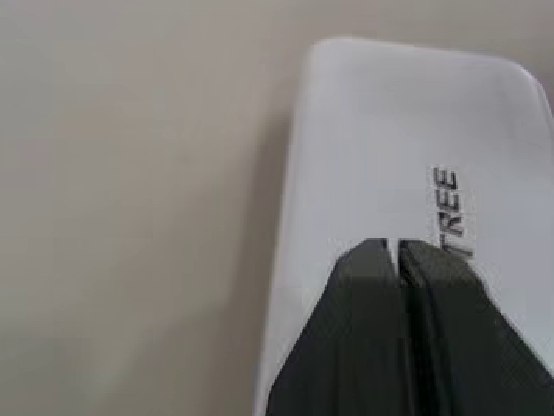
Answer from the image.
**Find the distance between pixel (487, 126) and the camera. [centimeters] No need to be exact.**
The depth is 15 cm.

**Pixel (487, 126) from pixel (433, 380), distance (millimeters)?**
They're about 107 mm apart.

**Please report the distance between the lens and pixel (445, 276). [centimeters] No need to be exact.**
About 8 cm from the camera.

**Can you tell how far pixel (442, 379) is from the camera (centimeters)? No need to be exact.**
The depth is 6 cm.

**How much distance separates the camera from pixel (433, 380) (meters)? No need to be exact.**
It's about 0.06 m away.

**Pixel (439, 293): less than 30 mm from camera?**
Nope

